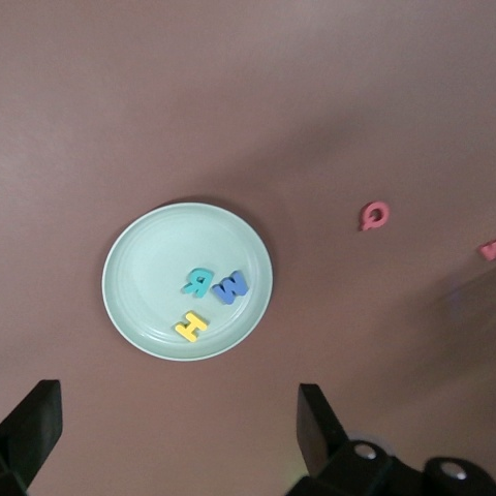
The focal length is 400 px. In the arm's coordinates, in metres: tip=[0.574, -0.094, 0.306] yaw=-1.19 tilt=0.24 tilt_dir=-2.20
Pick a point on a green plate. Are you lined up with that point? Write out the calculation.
Green plate: at (178, 238)
Going straight down, the gripper lands at: (162, 229)
Error right in the picture: about 0.018 m
Error up in the picture: about -0.012 m
Picture right, in the arm's axes = (cos(yaw), sin(yaw)) = (cos(-1.19), sin(-1.19)) = (0.372, -0.928)
Picture up, in the arm's axes = (-sin(yaw), cos(yaw)) = (0.928, 0.372)
Move = error right * picture right + error up * picture up = 0.018 * (0.372, -0.928) + (-0.012) * (0.928, 0.372) = (-0.004, -0.021) m
Goal = tip + move = (0.574, -0.094) + (-0.004, -0.021) = (0.570, -0.115) m
Length of the move = sqrt((-0.004)^2 + (-0.021)^2) = 0.021 m
Lined up (within 0.02 m)? 0.021 >= 0.02, so no
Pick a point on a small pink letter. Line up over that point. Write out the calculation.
Small pink letter: at (375, 212)
Going straight down, the gripper lands at: (162, 229)
Error right in the picture: about 0.266 m
Error up in the picture: about 0.009 m
Picture right, in the arm's axes = (cos(yaw), sin(yaw)) = (cos(-1.19), sin(-1.19)) = (0.372, -0.928)
Picture up, in the arm's axes = (-sin(yaw), cos(yaw)) = (0.928, 0.372)
Move = error right * picture right + error up * picture up = 0.266 * (0.372, -0.928) + 0.009 * (0.928, 0.372) = (0.107, -0.244) m
Goal = tip + move = (0.574, -0.094) + (0.107, -0.244) = (0.681, -0.338) m
Length of the move = sqrt(0.107^2 + (-0.244)^2) = 0.266 m
Lined up to begin with (within 0.02 m)? 0.266 >= 0.02, so no
